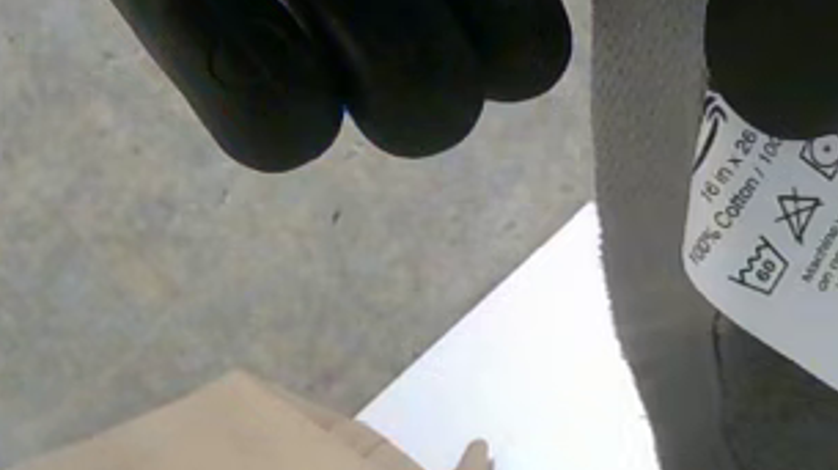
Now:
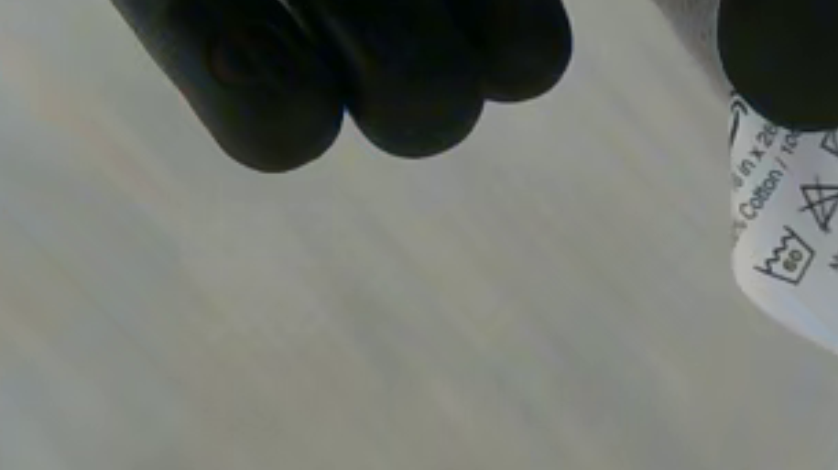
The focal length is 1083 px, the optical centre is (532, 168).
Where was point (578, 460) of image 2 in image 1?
[268, 241]
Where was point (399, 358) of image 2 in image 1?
[103, 134]
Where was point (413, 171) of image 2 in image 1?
out of view
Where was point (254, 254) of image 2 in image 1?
out of view
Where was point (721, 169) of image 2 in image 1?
out of view
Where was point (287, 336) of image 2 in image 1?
out of view
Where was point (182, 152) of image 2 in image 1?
out of view
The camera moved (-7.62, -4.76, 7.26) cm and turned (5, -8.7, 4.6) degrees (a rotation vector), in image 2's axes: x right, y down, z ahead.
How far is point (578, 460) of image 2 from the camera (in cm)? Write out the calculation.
Same point in image 1: (268, 241)
Lens distortion: small
Corrected for the turn = (268, 241) rotated by (-5, 8.7, -4.6) degrees = (446, 348)
Parallax in x = 446 - 578 = -132 px
Pixels from centre = 446 - 532 = -86 px
Depth = (focal length · move right - pixels from centre · move ahead) / parallax = (1083 · (-7.62) - (-86) · 7.26) / (-132) = (-8252.46 - (-624.36)) / (-132) = -7628.1 / (-132) = 57.8 cm
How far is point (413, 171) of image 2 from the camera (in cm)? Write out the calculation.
Same point in image 1: out of view, so can't triangulate
Depth ≈ 55.5 cm
